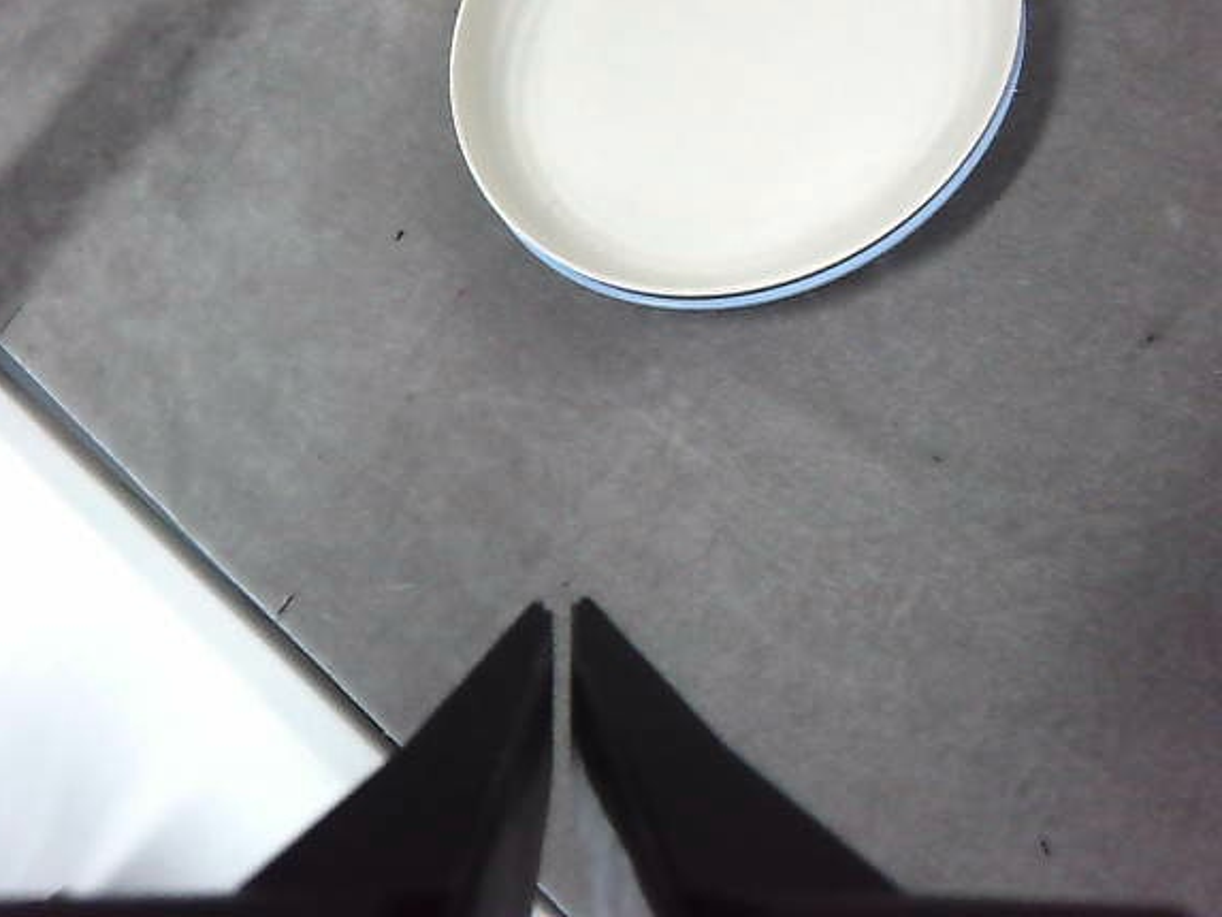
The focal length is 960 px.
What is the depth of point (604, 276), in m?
0.345
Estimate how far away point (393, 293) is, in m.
0.399
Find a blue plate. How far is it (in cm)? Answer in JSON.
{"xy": [794, 288], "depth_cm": 32.4}
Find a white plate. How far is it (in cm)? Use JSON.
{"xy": [736, 88], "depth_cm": 36.7}
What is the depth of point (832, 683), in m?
0.300
